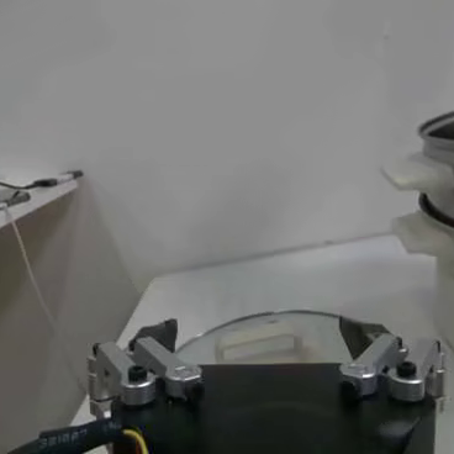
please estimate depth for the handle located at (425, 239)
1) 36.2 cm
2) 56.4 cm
1
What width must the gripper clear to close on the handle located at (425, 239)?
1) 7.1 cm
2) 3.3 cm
2
